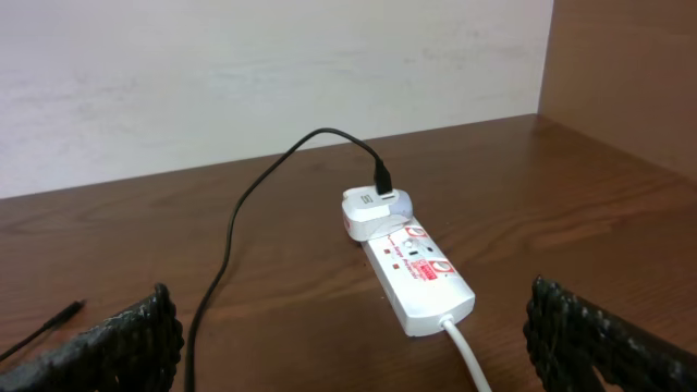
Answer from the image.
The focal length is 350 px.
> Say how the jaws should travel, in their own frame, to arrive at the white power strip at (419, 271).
right 6.4 centimetres; down 11.7 centimetres; forward 18.0 centimetres
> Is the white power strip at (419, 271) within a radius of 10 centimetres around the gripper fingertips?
no
